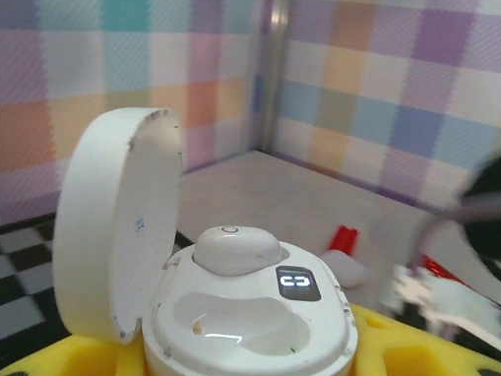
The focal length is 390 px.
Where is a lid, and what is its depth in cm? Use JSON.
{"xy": [98, 282], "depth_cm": 5.2}
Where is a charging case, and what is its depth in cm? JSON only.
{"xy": [249, 331], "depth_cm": 6.4}
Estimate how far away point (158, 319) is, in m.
0.066
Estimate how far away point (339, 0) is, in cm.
78.0
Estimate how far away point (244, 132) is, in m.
0.916
